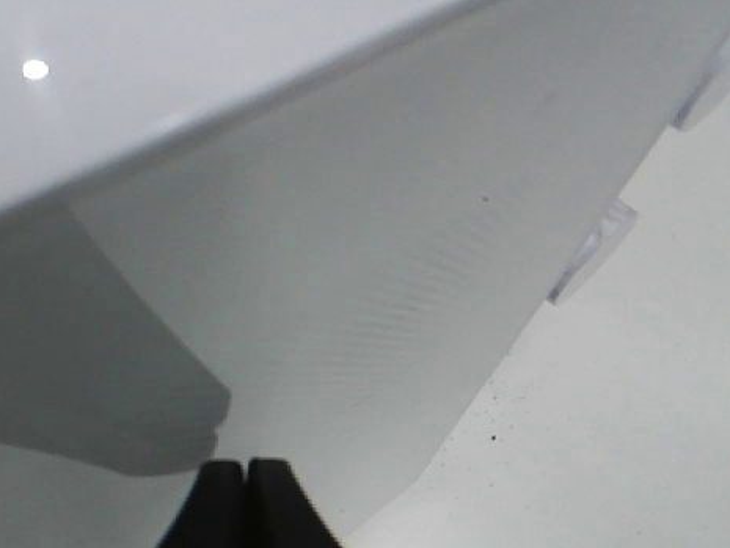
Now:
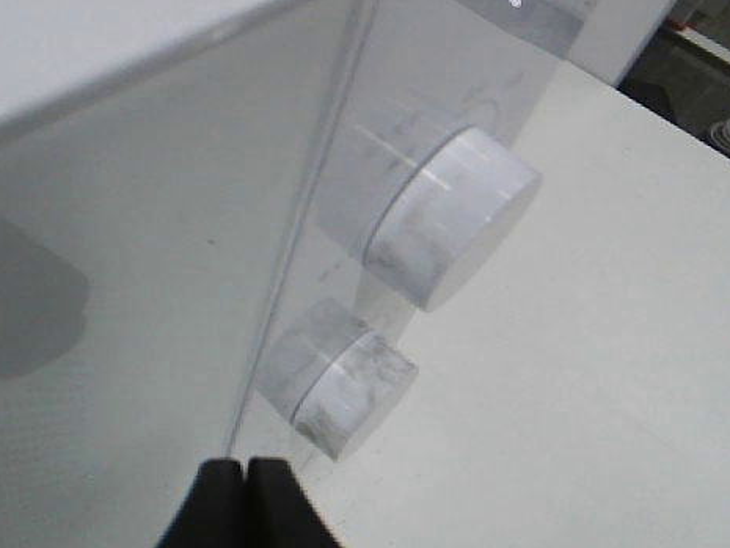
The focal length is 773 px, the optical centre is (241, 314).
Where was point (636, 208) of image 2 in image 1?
out of view
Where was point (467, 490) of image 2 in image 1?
[631, 384]
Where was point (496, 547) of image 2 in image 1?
[661, 435]
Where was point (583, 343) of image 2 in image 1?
out of view
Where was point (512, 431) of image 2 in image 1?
[677, 333]
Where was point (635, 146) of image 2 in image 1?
out of view
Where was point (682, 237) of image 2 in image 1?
out of view
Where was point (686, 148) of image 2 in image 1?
out of view
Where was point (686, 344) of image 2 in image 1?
out of view
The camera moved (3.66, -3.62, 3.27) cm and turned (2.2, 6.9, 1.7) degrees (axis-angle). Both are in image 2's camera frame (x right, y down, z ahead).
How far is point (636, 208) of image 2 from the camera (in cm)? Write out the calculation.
Match in image 1: out of view, so can't triangulate
Depth ≈ 48.7 cm
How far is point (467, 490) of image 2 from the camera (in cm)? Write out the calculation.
Match in image 1: (631, 384)
Lens distortion: small
With the camera's turn undone = (631, 384) rotated by (-2.2, -6.9, -1.7) degrees = (524, 400)
Parallax in y = 400 − 490 = -90 px
Pixels from centre = 400 − 314 = 86 px
Depth = (focal length × move down − pixels from centre × move ahead) / parallax = (773 × (-3.62) − 86 × 3.27) / (-90) = (-2798.26 − 281.22) / (-90) = -3079.48 / (-90) = 34.2 cm
